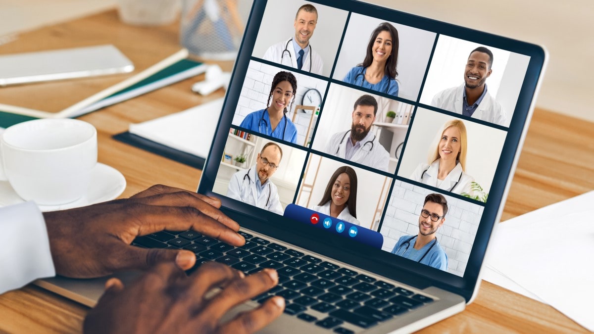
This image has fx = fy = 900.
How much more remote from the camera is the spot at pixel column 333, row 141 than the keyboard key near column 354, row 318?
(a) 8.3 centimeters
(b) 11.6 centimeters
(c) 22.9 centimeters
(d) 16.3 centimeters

(b)

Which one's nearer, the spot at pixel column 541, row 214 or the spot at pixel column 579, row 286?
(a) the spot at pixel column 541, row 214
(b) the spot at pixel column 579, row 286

(b)

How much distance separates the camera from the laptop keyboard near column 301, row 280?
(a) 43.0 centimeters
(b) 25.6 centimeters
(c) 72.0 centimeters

(c)

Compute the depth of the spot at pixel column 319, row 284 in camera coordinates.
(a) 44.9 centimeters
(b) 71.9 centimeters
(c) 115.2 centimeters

(b)

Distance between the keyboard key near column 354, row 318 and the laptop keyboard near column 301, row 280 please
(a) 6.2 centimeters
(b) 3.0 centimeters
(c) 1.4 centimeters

(a)

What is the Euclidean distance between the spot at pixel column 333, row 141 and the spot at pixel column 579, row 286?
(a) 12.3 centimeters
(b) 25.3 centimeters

(b)

